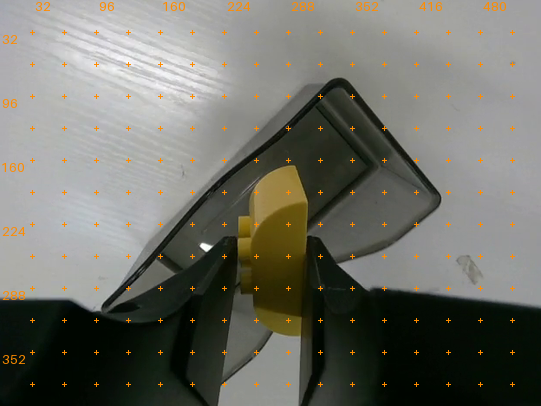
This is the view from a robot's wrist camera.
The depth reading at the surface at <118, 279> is 23.5 cm.
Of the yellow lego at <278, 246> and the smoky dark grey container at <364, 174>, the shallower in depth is the yellow lego.
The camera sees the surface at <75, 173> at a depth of 20.8 cm.
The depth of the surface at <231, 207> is 22.2 cm.
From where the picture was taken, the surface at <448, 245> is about 24.5 cm away.
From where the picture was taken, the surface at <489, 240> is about 24.6 cm away.
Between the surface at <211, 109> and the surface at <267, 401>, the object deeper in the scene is the surface at <267, 401>.
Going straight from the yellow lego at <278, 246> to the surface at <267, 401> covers 22.5 cm.
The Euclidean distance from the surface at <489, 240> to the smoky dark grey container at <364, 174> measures 11.3 cm.
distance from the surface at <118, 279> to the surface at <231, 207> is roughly 9.6 cm
